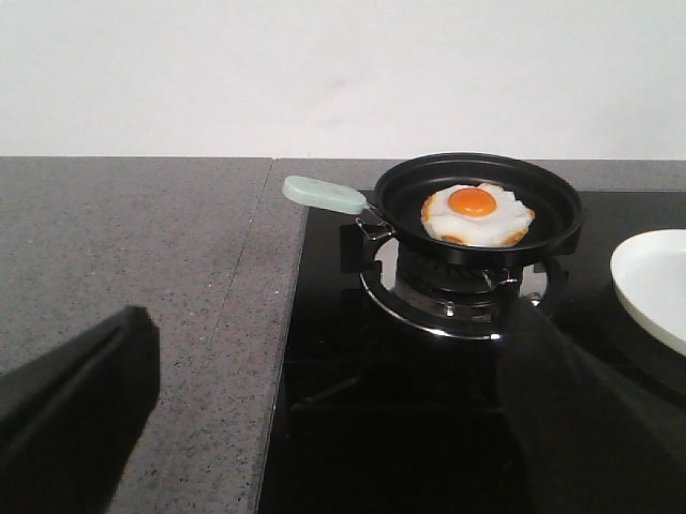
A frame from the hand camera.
What distance is the spot at pixel (60, 375) from the camera at, in centimetres?

7.4cm

Find which of the spot at pixel (558, 312) and the spot at pixel (3, 192) lies farther from the camera.

the spot at pixel (3, 192)

Which is the more distant of the spot at pixel (535, 302) and the spot at pixel (229, 466)?

the spot at pixel (535, 302)

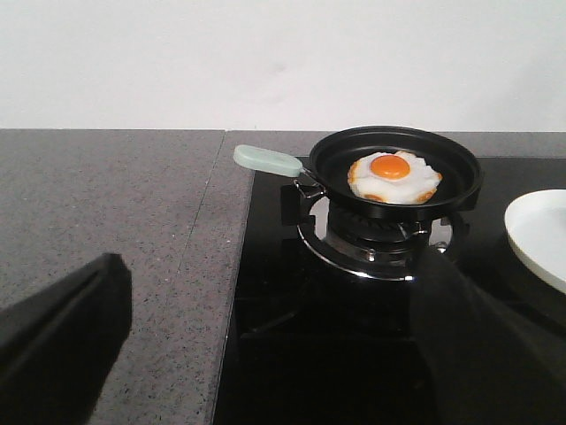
What distance is the spot at pixel (456, 378) from the camera at, in centimetres?

8.7cm

Find which of the spot at pixel (30, 355) and the spot at pixel (216, 79) lies farther from the camera.

the spot at pixel (216, 79)

Which is the more distant of the spot at pixel (172, 208) and the spot at pixel (319, 65)?

the spot at pixel (319, 65)

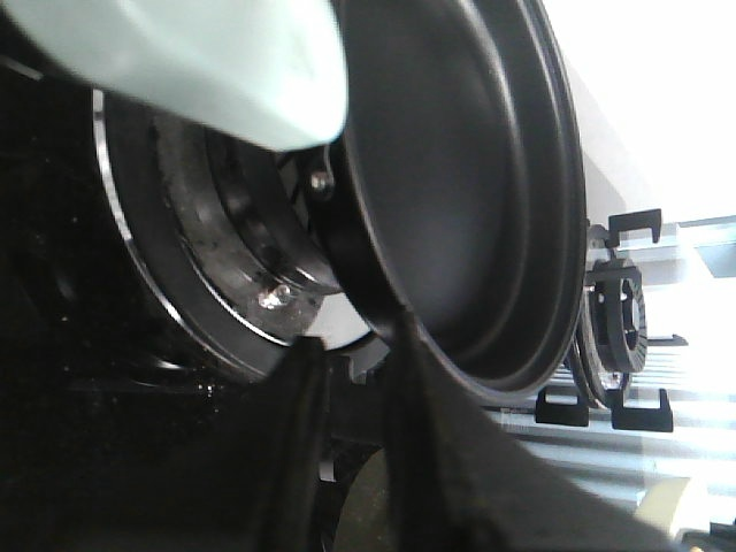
What distance is the spot at pixel (484, 468) from the camera at, in centimetres?

7.1cm

Find which of the spot at pixel (255, 63) and the spot at pixel (365, 351) lies farther from the camera.

the spot at pixel (365, 351)

Which is the more distant of the spot at pixel (198, 31) and the spot at pixel (462, 99)?

the spot at pixel (462, 99)

